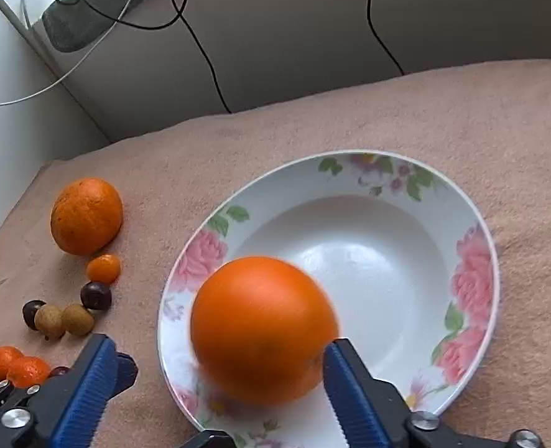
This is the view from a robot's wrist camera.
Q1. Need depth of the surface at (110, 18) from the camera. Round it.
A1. The depth is 17 in.

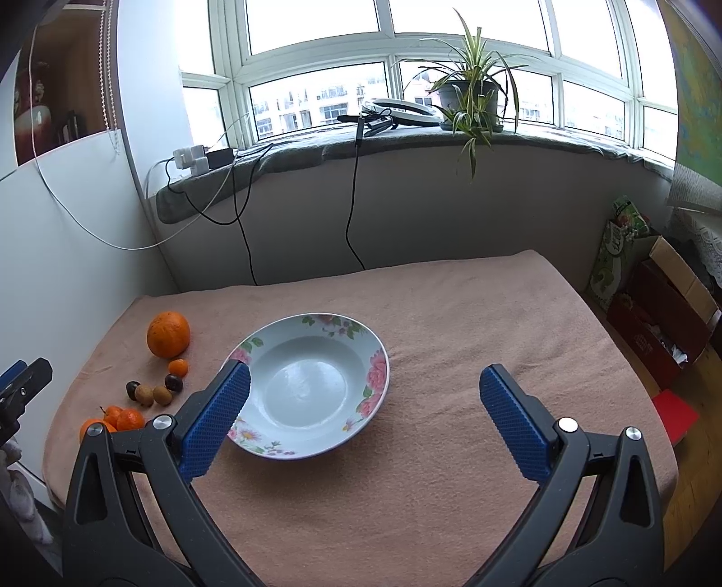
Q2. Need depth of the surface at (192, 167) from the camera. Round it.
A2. The depth is 20 in.

